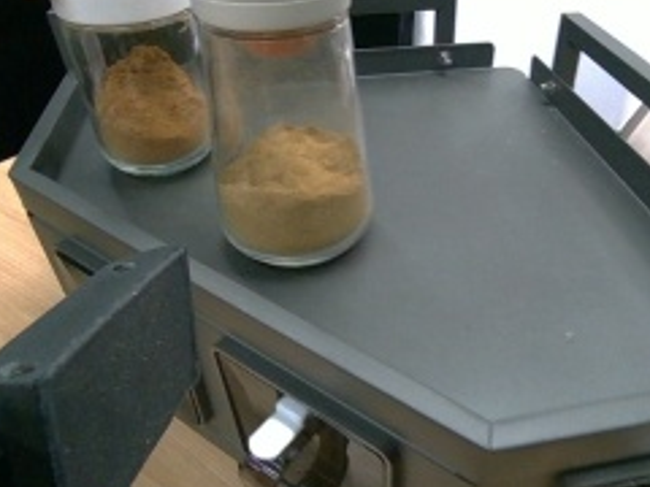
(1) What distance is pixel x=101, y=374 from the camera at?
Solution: About 7.3 cm from the camera.
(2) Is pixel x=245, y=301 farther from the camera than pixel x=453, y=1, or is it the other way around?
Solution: pixel x=453, y=1
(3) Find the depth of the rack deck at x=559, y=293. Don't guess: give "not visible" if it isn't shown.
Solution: It's 21.1 cm away.
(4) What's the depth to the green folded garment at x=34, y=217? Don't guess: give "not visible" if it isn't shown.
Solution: not visible
